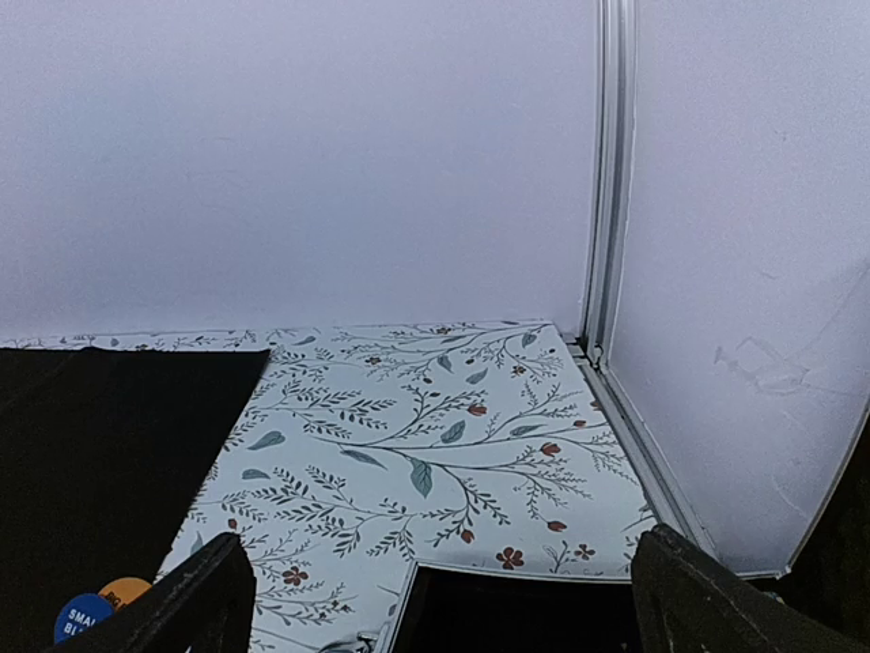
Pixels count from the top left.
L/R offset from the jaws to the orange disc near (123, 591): left 7.5 inches
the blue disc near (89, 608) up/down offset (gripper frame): down 5.6 inches
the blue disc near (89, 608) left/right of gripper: left
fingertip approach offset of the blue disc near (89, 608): 1.3 inches
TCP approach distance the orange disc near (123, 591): 2.1 inches
